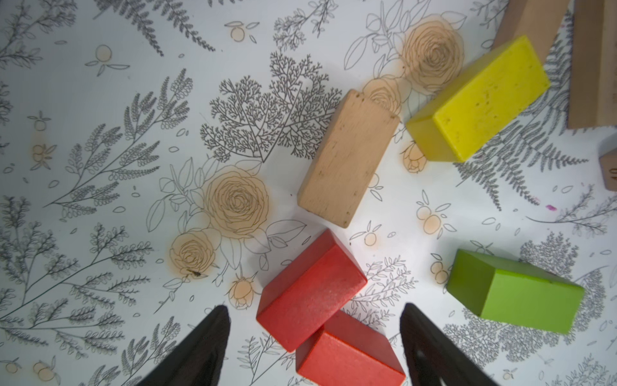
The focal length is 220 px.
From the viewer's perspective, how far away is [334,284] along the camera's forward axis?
0.12m

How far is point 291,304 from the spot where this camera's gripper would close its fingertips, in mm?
27

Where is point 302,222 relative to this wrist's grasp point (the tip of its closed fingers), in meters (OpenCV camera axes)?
(-0.006, -0.032, 0.045)

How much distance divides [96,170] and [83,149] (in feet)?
0.04

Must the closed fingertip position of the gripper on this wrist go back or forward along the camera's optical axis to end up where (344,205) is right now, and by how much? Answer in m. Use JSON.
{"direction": "forward", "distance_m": 0.018}

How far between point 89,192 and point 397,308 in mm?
208

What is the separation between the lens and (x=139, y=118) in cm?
12.4

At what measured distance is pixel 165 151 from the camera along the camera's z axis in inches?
5.02

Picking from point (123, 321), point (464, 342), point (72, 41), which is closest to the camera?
point (72, 41)

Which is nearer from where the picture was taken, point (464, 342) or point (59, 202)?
point (59, 202)

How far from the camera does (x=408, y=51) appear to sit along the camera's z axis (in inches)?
5.17

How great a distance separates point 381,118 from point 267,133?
0.215 feet

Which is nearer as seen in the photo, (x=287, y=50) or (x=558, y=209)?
(x=287, y=50)

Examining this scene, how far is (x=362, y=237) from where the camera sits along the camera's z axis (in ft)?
0.47

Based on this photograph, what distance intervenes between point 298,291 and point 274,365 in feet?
0.24

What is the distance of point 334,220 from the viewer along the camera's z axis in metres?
0.11

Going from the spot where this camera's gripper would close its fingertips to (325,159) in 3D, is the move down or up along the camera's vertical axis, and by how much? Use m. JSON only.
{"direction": "up", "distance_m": 0.066}

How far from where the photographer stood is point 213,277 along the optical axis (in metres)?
0.14

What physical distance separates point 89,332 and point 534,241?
1.001 ft

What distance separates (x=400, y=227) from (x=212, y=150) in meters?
0.13

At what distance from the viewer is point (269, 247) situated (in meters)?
0.14

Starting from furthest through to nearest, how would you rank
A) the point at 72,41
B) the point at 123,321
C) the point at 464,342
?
the point at 464,342 > the point at 123,321 > the point at 72,41

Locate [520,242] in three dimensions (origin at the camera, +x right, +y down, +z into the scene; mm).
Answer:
(148, 33, 154)

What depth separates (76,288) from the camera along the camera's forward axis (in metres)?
0.13

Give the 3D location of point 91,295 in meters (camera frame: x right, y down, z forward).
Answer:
(-0.137, 0.060, 0.135)

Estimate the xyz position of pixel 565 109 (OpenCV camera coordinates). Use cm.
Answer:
(16.8, -5.1, 14.3)
